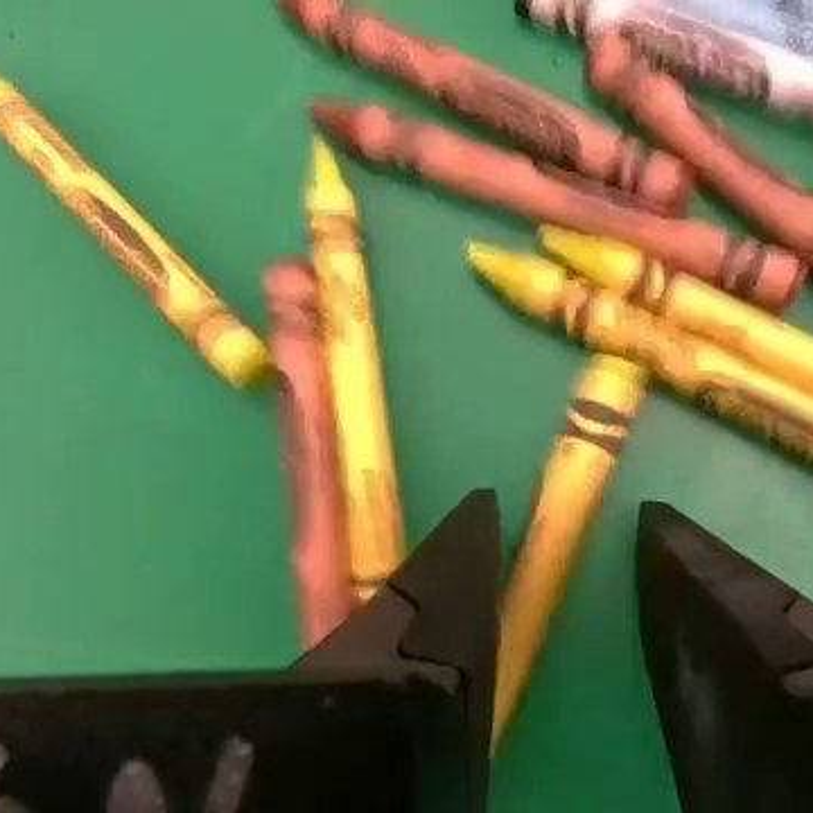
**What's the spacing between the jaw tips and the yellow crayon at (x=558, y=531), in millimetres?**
2 millimetres

